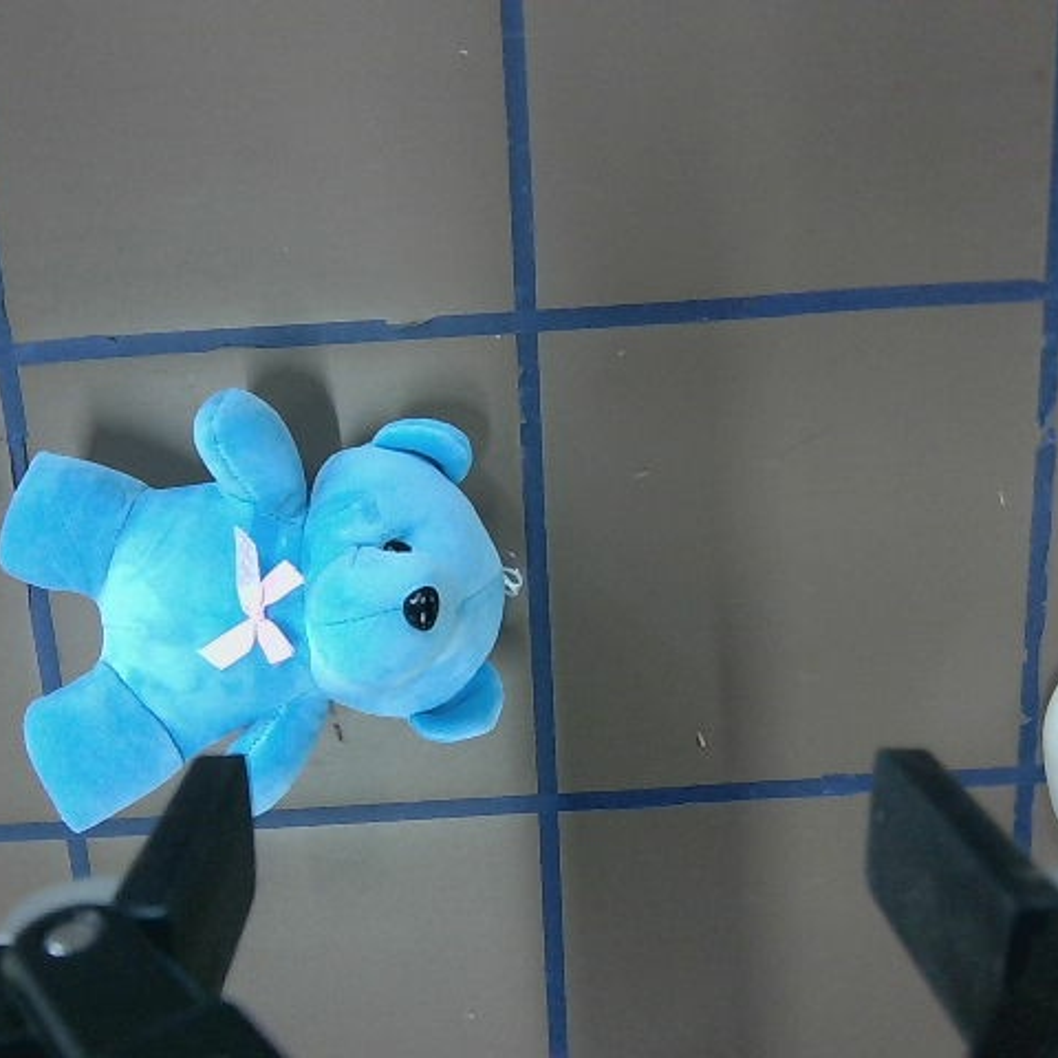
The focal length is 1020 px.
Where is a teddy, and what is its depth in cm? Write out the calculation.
Location: (258, 605)
Edge pixels: (197, 412), (297, 771)
Apparent size = √((297 − 197)² + (771 − 412)²) = 373 px
Actual size ≈ 15.4 cm
Depth = focal length × actual size ÷ apparent size = 1020 × 15.4 ÷ 373 = 42.1 cm
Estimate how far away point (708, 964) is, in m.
0.50
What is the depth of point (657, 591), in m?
0.48
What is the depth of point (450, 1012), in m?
0.51
